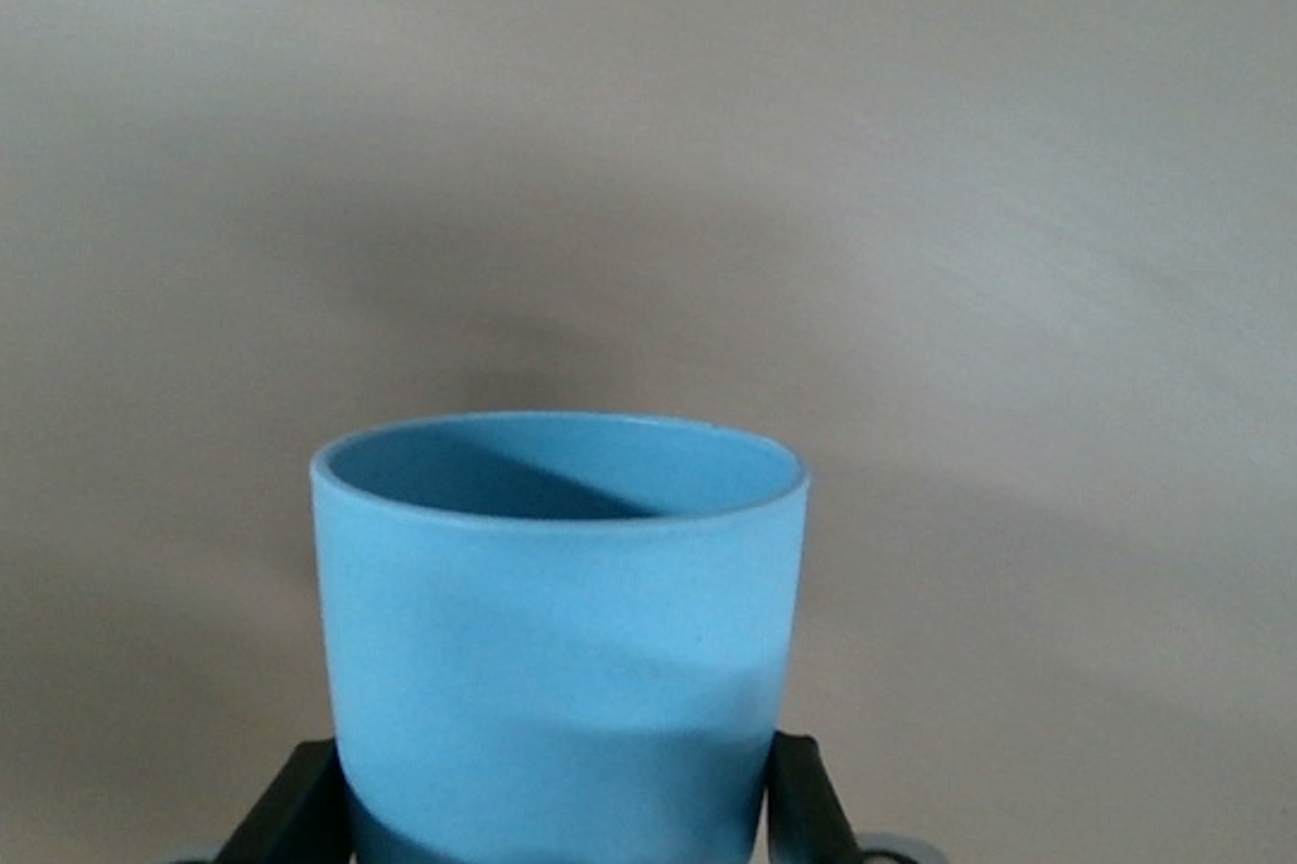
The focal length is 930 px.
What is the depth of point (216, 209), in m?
0.274
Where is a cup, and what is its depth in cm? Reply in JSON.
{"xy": [556, 587], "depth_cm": 11.2}
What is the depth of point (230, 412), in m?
0.287
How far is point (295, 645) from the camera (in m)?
0.301
